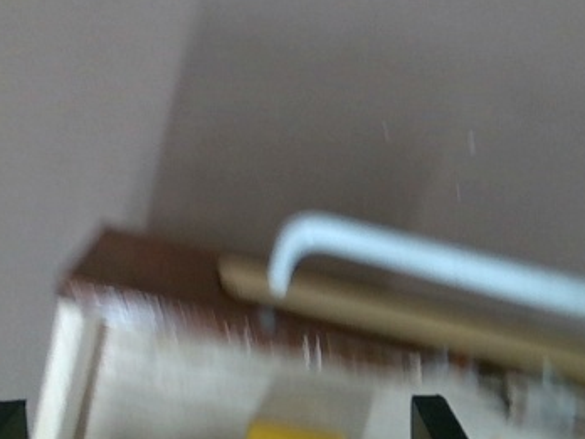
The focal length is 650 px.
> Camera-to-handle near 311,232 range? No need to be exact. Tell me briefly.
Estimated at 284 millimetres.
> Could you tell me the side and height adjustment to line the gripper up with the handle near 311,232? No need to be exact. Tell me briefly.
Move 32 millimetres right and 19 millimetres up.
